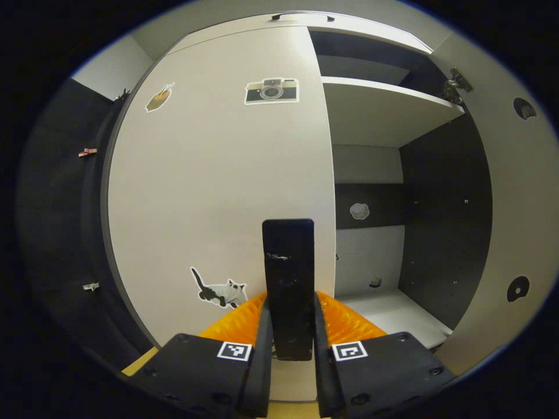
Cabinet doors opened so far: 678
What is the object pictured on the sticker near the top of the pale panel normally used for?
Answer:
Taking photographs.
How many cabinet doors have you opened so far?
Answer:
678 cabinet doors.
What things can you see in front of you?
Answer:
A cabinet with shelves, a pale door panel, stickers, a dark block, and gripper fingers with black-and-white markers.
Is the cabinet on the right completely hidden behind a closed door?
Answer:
No, the right side of the cabinet is open.
Distance of the shelves at <380, 110> from the lens in centimeters?
Answer:
23.3 centimeters
